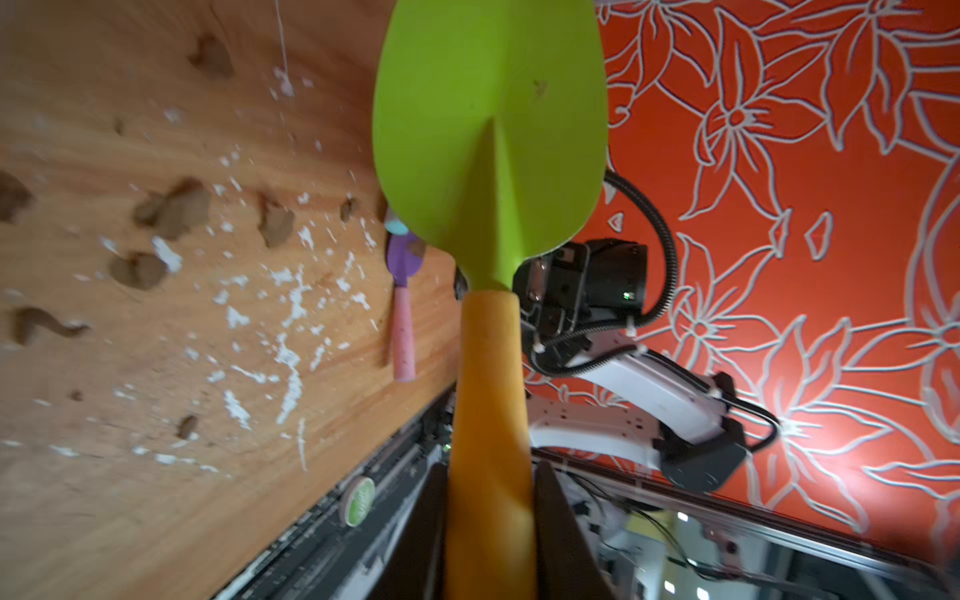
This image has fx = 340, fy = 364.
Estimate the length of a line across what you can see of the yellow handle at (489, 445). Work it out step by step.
Actual size ≈ 1.8 cm
Edges: (452, 445), (529, 445)
Size in the image = 529 - 452 = 77 px
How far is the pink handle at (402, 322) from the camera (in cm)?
37.6
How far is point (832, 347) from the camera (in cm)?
65.0
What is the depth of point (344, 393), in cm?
34.6
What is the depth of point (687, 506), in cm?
74.1
